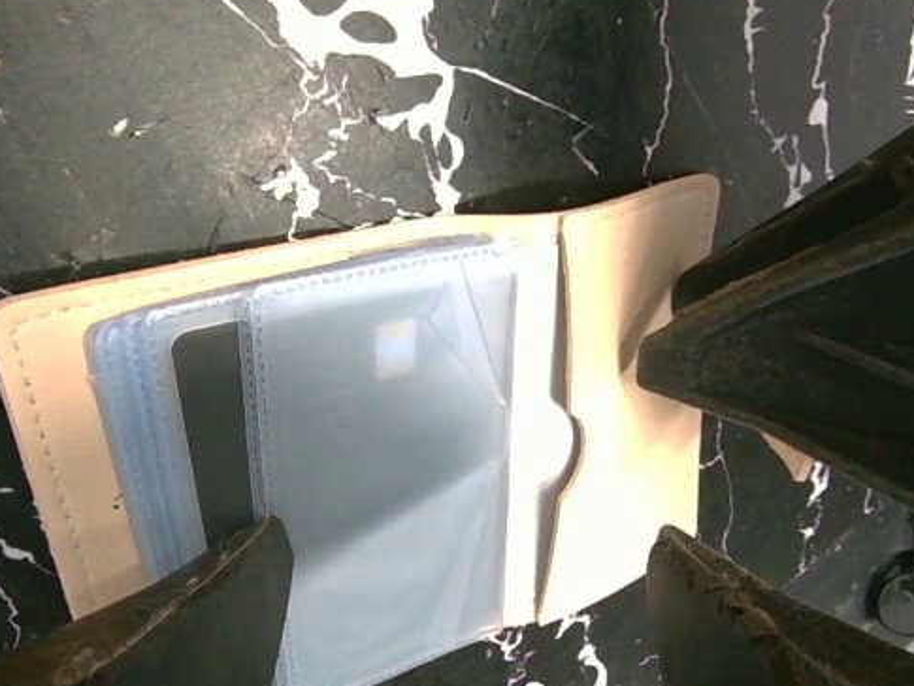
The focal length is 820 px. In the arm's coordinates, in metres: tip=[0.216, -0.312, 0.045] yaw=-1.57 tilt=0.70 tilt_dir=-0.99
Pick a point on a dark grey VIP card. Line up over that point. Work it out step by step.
Dark grey VIP card: pixel (208, 362)
Going straight down, the gripper lands at: (393, 474)
Error right in the picture ≈ -0.033 m
Error up in the picture ≈ 0.033 m
Picture right, in the arm's axes = (cos(yaw), sin(yaw)) = (cos(-1.57), sin(-1.57)) = (0.001, -1.000)
Picture up, in the arm's axes = (-sin(yaw), cos(yaw)) = (1.000, 0.001)
Move = error right × picture right + error up × picture up = -0.033 × (0.001, -1.000) + 0.033 × (1.000, 0.001) = (0.033, 0.033) m
Target = tip + move = (0.216, -0.312) + (0.033, 0.033) = (0.249, -0.279) m
Distance to move = √(0.033² + 0.033²) = 0.047 m
Lined up already (within 0.02 m)? 0.047 ≥ 0.02, so no
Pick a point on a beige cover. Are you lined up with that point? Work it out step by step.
Beige cover: pixel (636, 238)
Going straight down, the gripper lands at: (393, 474)
Error right in the picture ≈ 0.063 m
Error up in the picture ≈ 0.039 m
Picture right, in the arm's axes = (cos(yaw), sin(yaw)) = (cos(-1.57), sin(-1.57)) = (0.001, -1.000)
Picture up, in the arm's axes = (-sin(yaw), cos(yaw)) = (1.000, 0.001)
Move = error right × picture right + error up × picture up = 0.063 × (0.001, -1.000) + 0.039 × (1.000, 0.001) = (0.039, -0.063) m
Target = tip + move = (0.216, -0.312) + (0.039, -0.063) = (0.255, -0.375) m
Distance to move = √(0.039² + (-0.063)²) = 0.074 m
Lined up (within 0.02 m)? 0.074 ≥ 0.02, so no
